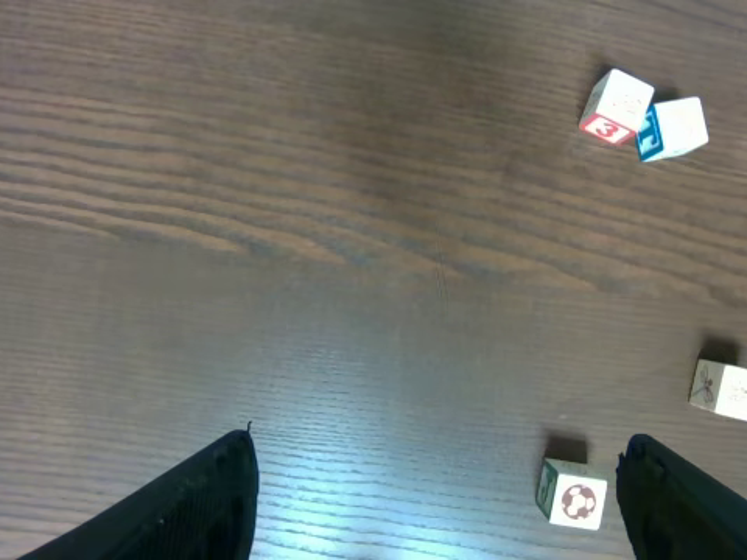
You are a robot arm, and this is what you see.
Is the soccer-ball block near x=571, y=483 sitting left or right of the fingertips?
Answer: right
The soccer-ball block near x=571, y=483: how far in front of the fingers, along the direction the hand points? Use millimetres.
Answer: 138
